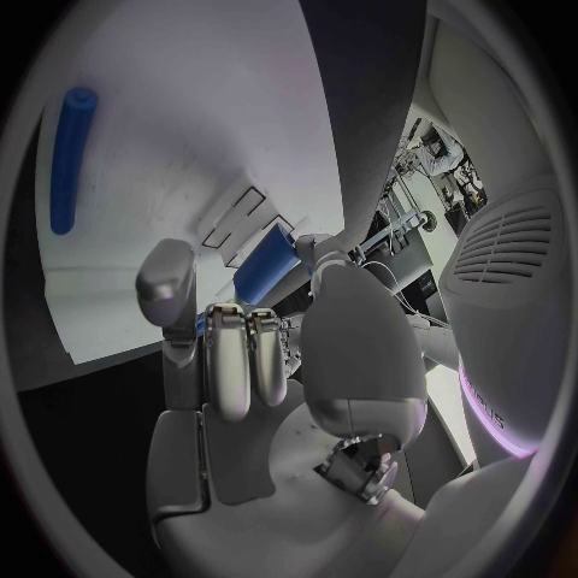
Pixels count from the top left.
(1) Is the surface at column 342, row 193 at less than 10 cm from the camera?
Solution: no
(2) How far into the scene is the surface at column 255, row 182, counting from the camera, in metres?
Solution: Depth: 0.103 m.
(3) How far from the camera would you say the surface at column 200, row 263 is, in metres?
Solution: That's 0.156 m.
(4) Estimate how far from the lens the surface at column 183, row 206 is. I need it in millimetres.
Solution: Estimated at 91 mm.
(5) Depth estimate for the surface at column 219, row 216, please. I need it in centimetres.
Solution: Roughly 10.5 cm.
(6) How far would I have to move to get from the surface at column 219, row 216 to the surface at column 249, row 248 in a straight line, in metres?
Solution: roughly 0.049 m
